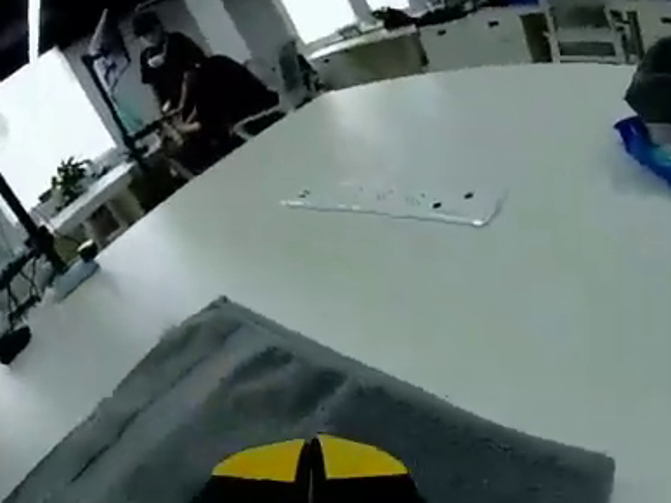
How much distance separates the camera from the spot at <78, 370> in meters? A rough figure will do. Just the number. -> 0.35
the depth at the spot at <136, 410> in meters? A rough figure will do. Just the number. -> 0.26
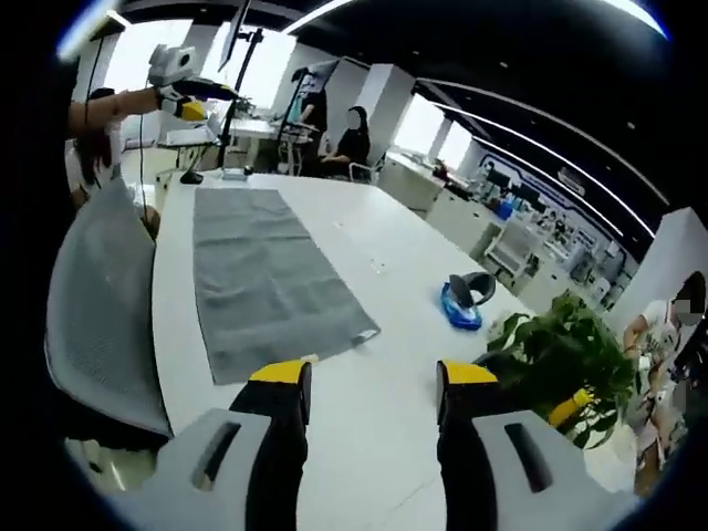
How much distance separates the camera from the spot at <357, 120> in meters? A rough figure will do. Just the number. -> 2.25
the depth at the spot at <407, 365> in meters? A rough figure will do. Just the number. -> 0.43
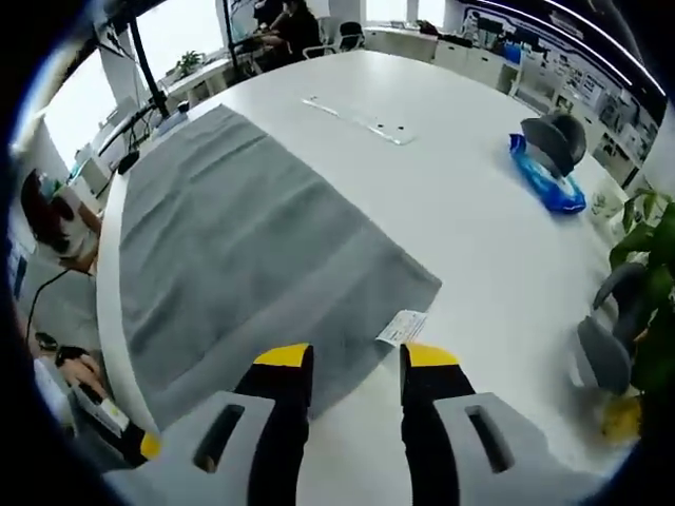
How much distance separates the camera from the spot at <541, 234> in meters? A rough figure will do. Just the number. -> 0.21
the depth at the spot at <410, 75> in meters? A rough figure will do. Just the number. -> 0.50
